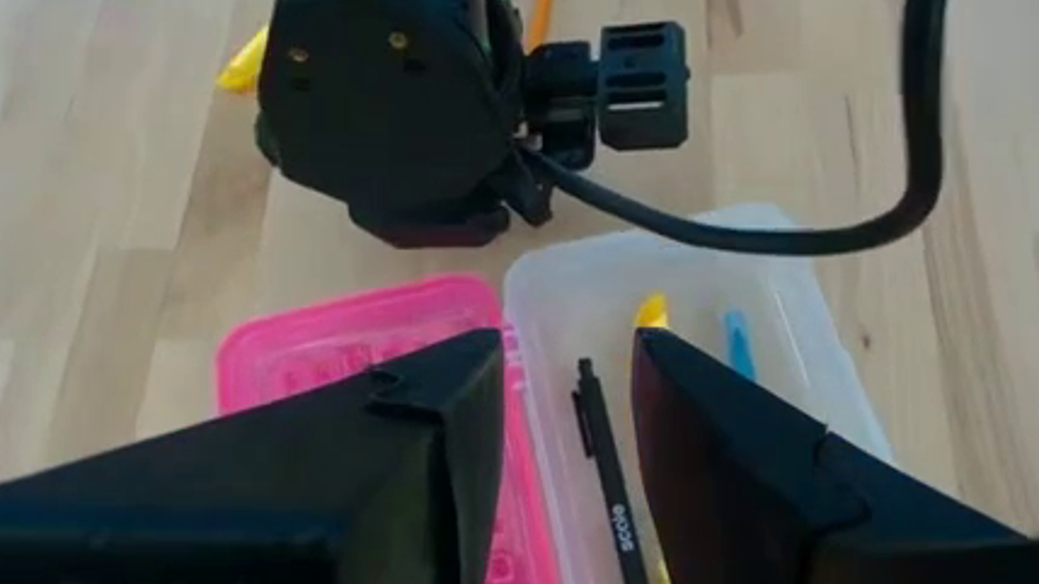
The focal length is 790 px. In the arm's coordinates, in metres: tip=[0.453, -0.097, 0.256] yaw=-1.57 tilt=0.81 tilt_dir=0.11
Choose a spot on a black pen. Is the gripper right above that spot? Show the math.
Black pen: at (609, 490)
Where the gripper would land: (567, 528)
Error right in the image ≈ 0.018 m
Error up in the image ≈ 0.015 m
Image right, in the arm's axes = (cos(yaw), sin(yaw)) = (cos(-1.57), sin(-1.57)) = (0.001, -1.000)
Image up, in the arm's axes = (-sin(yaw), cos(yaw)) = (1.000, 0.001)
Move = error right * image right + error up * image up = 0.018 * (0.001, -1.000) + 0.015 * (1.000, 0.001) = (0.015, -0.018) m
Goal = tip + move = (0.453, -0.097) + (0.015, -0.018) = (0.468, -0.115) m
Length of the move = sqrt(0.015^2 + (-0.018)^2) = 0.023 m
Lined up (within 0.02 m)? 0.023 >= 0.02, so no
